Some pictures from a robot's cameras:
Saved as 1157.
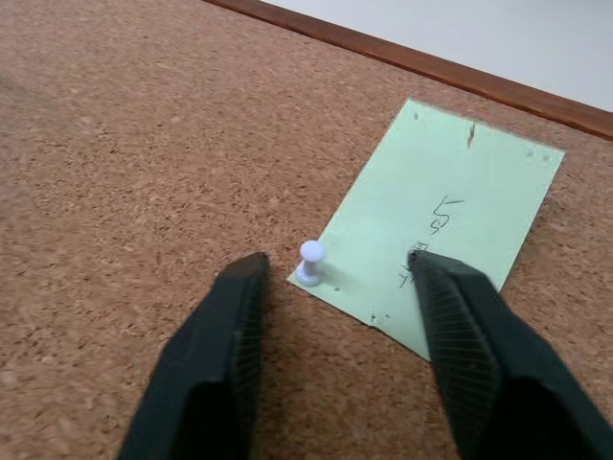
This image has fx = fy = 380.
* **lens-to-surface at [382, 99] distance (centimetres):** 16.6
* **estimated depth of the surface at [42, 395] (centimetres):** 8.5
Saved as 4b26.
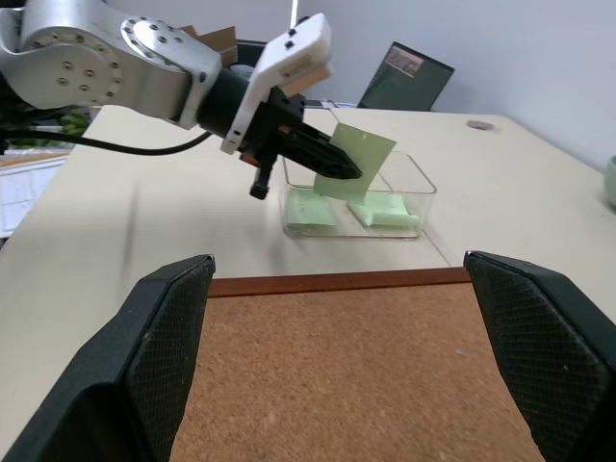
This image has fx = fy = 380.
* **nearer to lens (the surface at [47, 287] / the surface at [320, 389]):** surface at [320, 389]
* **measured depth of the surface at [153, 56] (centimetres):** 25.0
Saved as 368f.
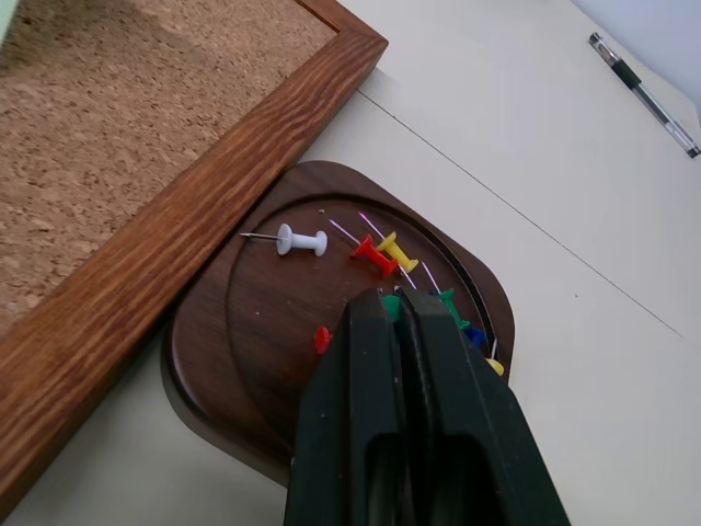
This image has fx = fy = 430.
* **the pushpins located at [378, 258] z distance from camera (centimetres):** 13.2
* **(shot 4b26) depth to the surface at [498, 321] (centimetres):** 8.7
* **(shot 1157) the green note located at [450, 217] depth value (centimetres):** 11.3
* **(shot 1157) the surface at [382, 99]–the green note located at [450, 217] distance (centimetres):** 7.7
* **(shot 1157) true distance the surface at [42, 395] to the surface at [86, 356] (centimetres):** 1.1
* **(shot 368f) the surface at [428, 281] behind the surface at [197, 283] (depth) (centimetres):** 4.6
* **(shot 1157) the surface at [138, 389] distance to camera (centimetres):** 8.6
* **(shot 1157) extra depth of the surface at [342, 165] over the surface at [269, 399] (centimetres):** 5.1
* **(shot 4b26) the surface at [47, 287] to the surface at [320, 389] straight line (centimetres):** 22.5
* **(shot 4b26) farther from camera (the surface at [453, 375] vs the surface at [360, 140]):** surface at [360, 140]
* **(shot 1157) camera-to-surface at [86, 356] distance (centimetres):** 9.1
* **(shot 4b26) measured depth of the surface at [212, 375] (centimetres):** 22.5
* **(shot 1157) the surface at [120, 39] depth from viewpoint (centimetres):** 19.5
